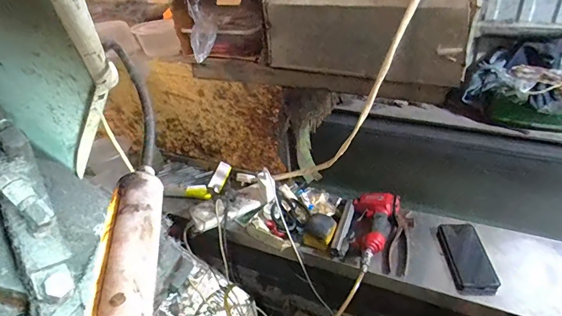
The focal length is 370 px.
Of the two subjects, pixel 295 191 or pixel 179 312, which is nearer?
pixel 179 312

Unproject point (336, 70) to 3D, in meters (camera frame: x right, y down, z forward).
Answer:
(0.128, -0.202, 0.862)

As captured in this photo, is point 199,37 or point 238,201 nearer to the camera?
point 199,37

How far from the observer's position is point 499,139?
125.9 centimetres

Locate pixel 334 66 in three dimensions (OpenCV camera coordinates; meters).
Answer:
(0.123, -0.210, 0.858)

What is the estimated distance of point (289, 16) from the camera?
81.9cm

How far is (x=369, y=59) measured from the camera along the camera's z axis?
0.811 m

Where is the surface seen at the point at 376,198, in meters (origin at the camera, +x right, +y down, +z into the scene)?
(0.252, 0.108, 0.985)

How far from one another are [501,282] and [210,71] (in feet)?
2.744

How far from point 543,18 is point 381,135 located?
0.638 metres

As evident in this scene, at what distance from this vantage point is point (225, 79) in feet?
3.214

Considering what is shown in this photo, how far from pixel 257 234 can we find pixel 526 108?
954mm

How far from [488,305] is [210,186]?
0.734 meters

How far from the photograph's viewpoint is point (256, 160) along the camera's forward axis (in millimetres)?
1111

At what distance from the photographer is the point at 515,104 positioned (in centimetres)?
122.4

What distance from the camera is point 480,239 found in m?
0.901

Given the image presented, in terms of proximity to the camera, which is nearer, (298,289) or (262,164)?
(262,164)

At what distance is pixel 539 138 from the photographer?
120.8 centimetres

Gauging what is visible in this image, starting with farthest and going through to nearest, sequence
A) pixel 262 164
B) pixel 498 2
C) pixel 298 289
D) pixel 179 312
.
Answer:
pixel 298 289 > pixel 498 2 > pixel 262 164 > pixel 179 312

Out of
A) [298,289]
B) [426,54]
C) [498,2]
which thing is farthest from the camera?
[298,289]

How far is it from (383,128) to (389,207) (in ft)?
1.577

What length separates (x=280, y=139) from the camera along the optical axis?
103.1 centimetres

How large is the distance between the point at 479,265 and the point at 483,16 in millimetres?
892
